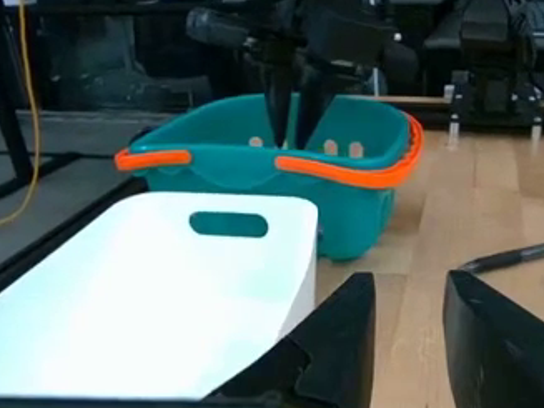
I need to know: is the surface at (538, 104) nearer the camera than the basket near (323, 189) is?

No.

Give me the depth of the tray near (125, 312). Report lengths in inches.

14.5 inches.

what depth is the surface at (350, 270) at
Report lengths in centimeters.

43.3 centimeters.

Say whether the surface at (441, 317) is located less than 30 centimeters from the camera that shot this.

No.

